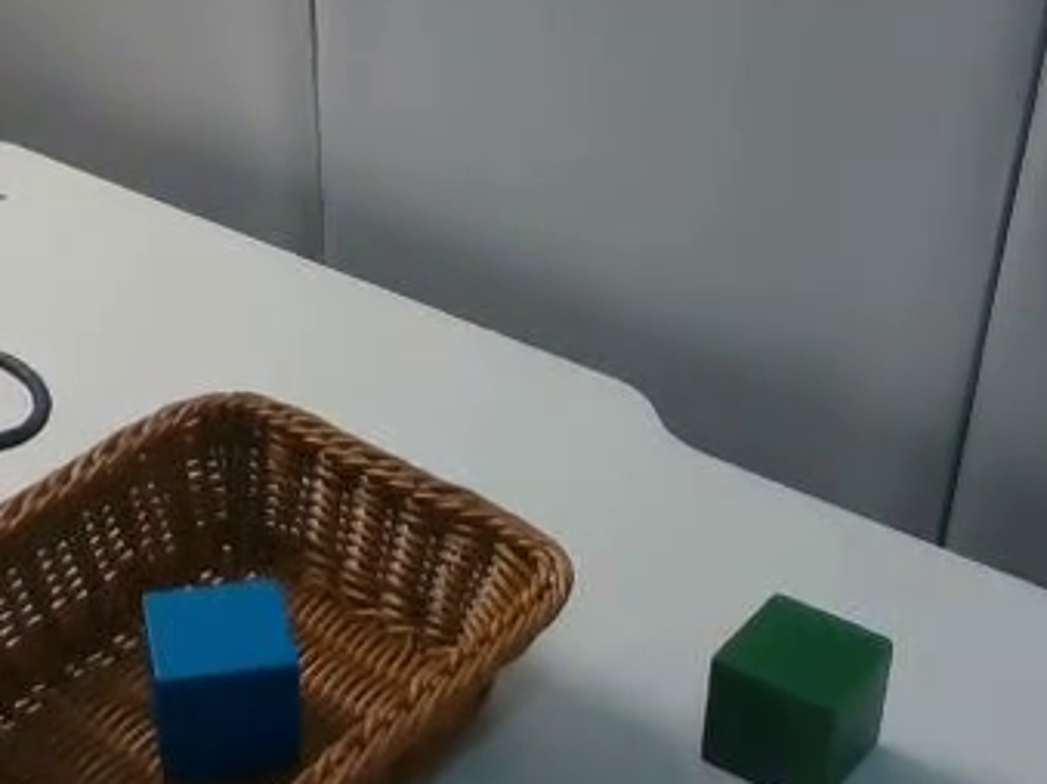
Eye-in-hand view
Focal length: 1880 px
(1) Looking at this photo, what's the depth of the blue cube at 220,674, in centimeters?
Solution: roughly 65cm
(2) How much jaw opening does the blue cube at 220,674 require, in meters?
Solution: roughly 0.05m
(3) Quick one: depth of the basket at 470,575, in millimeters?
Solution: roughly 733mm
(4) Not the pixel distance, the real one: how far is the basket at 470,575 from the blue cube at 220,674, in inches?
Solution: roughly 5in
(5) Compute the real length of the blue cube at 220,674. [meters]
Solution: roughly 0.07m
